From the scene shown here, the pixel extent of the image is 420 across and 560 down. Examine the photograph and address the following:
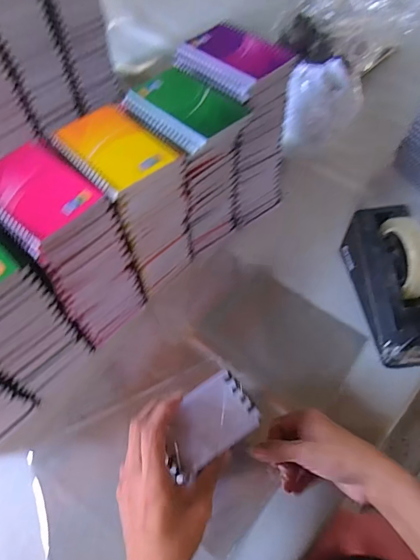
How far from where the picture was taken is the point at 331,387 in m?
0.489

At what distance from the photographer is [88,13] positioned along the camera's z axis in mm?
654

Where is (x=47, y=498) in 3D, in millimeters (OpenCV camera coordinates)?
(-183, 246, 438)

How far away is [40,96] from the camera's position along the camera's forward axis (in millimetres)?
674

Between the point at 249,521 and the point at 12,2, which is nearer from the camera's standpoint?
the point at 249,521

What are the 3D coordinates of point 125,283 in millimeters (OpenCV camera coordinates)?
(-105, 4, 483)

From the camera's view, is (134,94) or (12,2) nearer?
(134,94)

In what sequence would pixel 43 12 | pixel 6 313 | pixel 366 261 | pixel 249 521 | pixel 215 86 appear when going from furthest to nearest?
pixel 43 12 > pixel 366 261 > pixel 215 86 > pixel 249 521 > pixel 6 313

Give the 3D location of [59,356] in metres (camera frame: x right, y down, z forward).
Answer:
(-0.185, 0.094, 0.478)

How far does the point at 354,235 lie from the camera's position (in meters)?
0.546

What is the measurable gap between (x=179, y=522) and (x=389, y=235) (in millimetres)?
409

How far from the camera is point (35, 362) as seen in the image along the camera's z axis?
1.468 ft

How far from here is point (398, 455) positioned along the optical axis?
117.2 cm

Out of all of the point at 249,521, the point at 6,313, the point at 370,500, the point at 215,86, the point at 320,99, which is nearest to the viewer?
the point at 370,500

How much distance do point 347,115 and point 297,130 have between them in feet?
0.327

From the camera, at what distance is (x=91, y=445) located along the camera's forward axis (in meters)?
0.468

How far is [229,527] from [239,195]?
0.429m

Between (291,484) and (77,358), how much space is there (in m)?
0.301

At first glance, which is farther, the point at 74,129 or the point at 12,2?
the point at 12,2

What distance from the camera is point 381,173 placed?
677mm

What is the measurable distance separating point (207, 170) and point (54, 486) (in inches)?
16.34

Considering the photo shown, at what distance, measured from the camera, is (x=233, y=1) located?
3.445 feet

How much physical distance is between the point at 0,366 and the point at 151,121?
1.035ft
